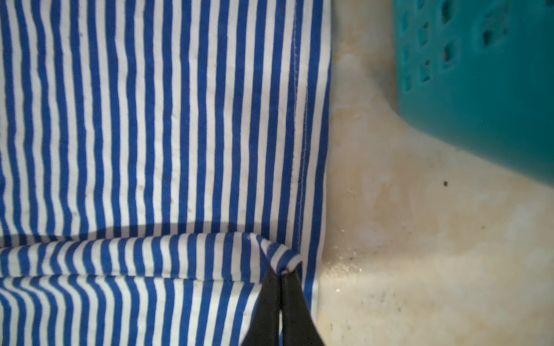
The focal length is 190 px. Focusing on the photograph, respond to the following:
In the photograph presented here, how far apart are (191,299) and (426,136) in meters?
0.154

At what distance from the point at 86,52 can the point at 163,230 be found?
9.5 centimetres

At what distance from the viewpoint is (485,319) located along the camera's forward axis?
0.361 feet

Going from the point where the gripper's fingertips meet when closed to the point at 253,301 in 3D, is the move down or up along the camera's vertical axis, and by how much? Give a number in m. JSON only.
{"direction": "down", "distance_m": 0.020}

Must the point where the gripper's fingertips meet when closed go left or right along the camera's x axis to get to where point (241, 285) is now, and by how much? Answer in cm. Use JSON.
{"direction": "left", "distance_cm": 2.1}

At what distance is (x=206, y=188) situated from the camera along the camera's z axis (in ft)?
0.347

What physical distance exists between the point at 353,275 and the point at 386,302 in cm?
2.4

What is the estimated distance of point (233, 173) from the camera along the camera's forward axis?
0.344ft

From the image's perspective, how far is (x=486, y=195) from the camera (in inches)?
4.07

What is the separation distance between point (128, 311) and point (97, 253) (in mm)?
37

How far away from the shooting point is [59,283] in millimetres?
110

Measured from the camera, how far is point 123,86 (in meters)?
0.101

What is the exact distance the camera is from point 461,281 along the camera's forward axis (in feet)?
0.356

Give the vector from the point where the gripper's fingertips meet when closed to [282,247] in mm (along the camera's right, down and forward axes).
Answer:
(2, -12, 11)

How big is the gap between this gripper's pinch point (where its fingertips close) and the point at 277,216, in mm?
30

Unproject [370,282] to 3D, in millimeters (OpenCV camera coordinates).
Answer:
(53, 59, 110)

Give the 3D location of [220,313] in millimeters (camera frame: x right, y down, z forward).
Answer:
(-33, 77, 113)

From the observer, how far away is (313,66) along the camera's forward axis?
9.8 cm

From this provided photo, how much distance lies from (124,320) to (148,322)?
1.4 centimetres

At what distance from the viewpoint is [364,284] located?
4.33 inches

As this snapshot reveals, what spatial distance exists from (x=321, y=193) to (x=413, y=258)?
0.205ft

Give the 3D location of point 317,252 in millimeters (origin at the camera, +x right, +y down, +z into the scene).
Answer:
(22, 42, 108)
